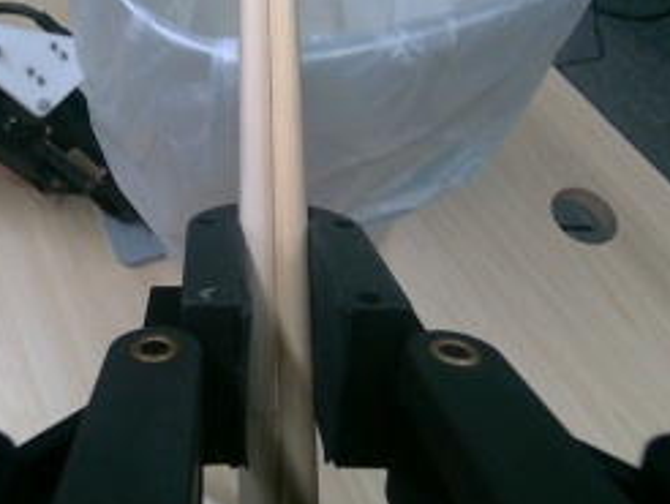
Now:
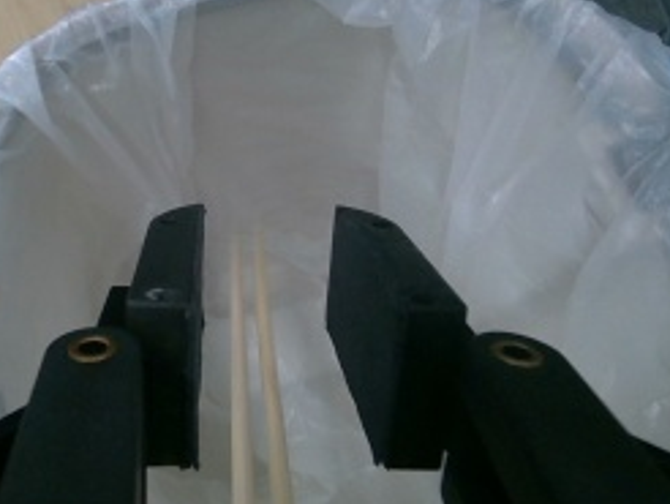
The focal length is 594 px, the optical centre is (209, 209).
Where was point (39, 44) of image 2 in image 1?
out of view
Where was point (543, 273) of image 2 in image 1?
out of view
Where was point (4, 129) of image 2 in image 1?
out of view
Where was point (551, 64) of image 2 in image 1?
out of view
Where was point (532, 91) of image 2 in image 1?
out of view
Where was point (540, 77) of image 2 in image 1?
out of view
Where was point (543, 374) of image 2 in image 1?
on the gripper
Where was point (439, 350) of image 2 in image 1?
on the gripper
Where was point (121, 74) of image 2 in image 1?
out of view
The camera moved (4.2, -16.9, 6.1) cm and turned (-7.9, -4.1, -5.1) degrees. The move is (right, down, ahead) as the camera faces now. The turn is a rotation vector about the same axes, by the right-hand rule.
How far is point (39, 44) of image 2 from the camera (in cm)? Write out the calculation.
Same point in image 1: out of view, so can't triangulate
Estimated depth: about 17.2 cm
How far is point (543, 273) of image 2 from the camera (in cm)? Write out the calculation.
Same point in image 1: out of view, so can't triangulate
Estimated depth: about 20.4 cm
